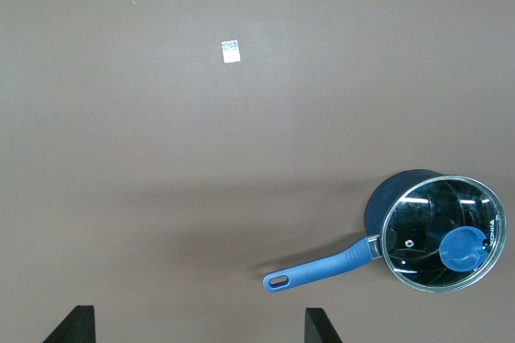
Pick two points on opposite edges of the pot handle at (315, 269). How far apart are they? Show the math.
Actual size: about 17.1 cm
Endpoints: (266, 289), (377, 246)
Size in pixels = sqrt((377 - 266)^2 + (289 - 246)^2) = 119 px
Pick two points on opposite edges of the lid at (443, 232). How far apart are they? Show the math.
Actual size: about 16.6 cm
Endpoints: (443, 176), (443, 291)
Size in pixels = 291 - 176 = 115 px
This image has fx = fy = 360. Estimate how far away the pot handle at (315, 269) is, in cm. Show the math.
Depth = focal length * actual size / size in pixels = 360 * 17.1 / 119 = 51.7 cm
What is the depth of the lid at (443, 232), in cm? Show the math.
Depth = focal length * actual size / size in pixels = 360 * 16.6 / 115 = 52.0 cm
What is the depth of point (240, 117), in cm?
54.8
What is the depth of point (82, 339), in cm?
13.9
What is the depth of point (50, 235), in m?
0.592
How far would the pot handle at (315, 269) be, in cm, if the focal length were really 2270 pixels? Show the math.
Depth = focal length * actual size / size in pixels = 2270 * 17.1 / 119 = 326.2 cm
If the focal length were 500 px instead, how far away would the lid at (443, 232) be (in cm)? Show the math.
Depth = focal length * actual size / size in pixels = 500 * 16.6 / 115 = 72.2 cm
